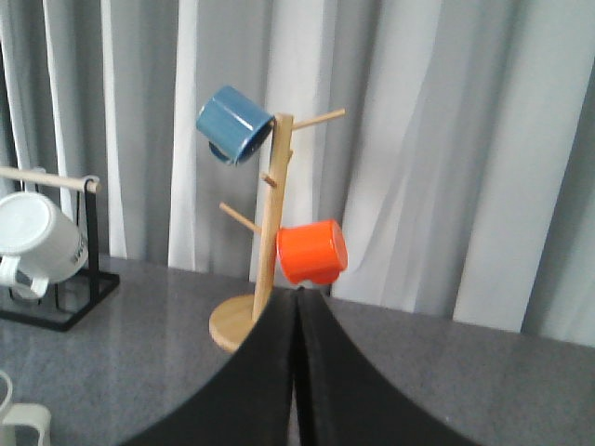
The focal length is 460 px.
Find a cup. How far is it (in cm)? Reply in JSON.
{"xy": [44, 251], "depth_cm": 50.5}
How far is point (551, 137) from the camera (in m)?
0.564
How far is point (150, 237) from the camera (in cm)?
77.0
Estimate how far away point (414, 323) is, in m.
0.669
